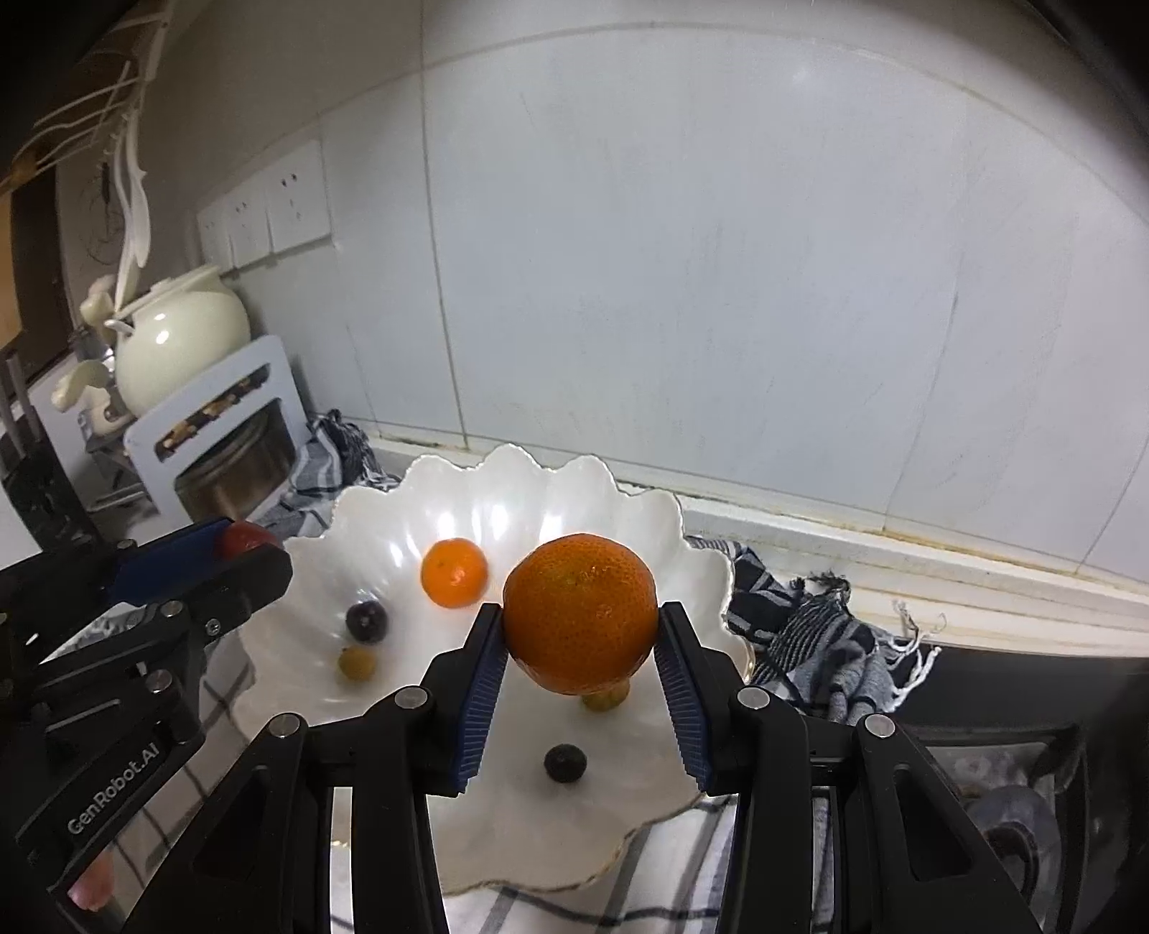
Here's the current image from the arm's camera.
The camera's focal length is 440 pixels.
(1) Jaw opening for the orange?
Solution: I'd put it at 4.2 centimetres.
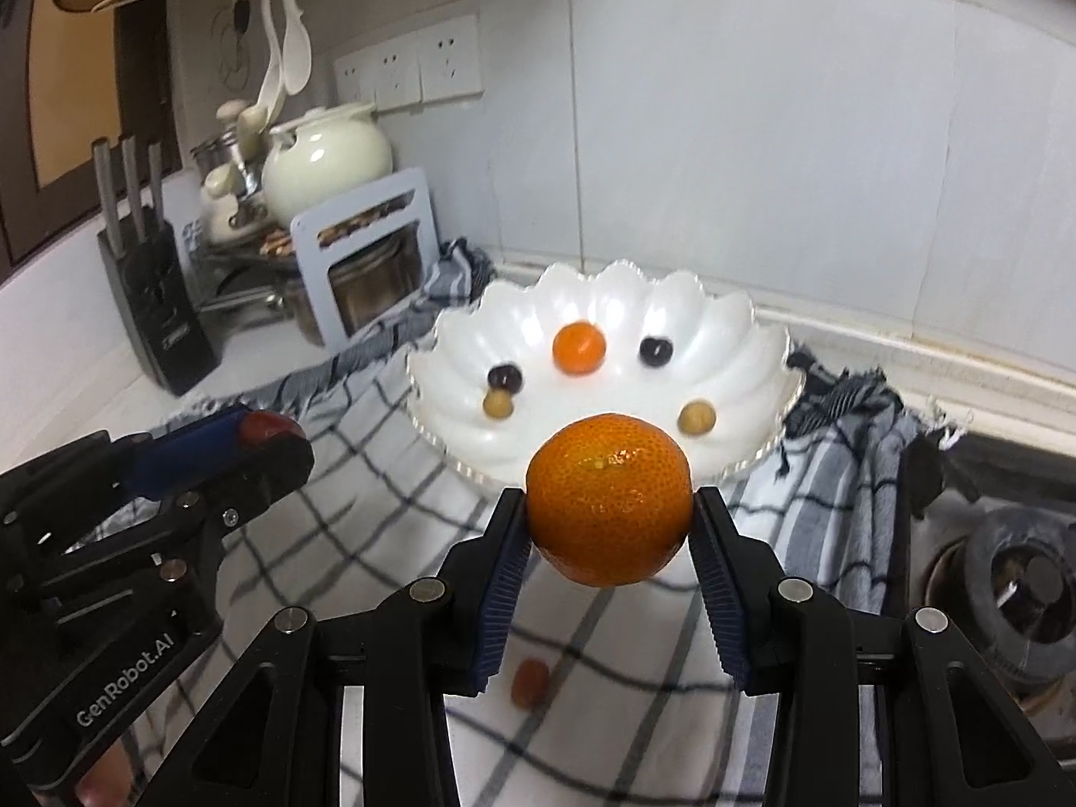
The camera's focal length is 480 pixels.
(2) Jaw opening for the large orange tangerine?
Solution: I'd put it at 4.0 centimetres.
